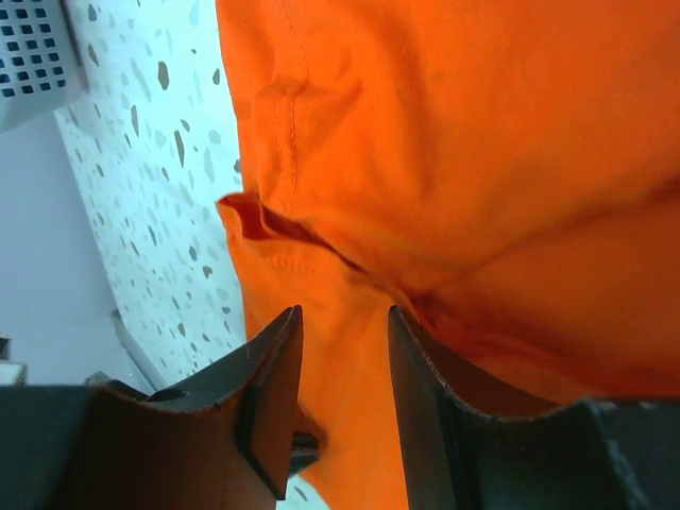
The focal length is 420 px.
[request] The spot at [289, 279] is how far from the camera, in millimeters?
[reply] 194 mm or so.
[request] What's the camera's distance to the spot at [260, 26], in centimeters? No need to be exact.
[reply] It's 17 cm away.
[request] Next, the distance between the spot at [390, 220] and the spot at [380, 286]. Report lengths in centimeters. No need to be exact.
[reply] roughly 3 cm
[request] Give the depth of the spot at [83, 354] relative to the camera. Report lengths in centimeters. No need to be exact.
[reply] 73 cm, roughly.
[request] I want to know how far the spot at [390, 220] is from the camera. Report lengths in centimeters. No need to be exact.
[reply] It's about 14 cm away.
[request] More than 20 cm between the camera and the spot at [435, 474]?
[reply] no
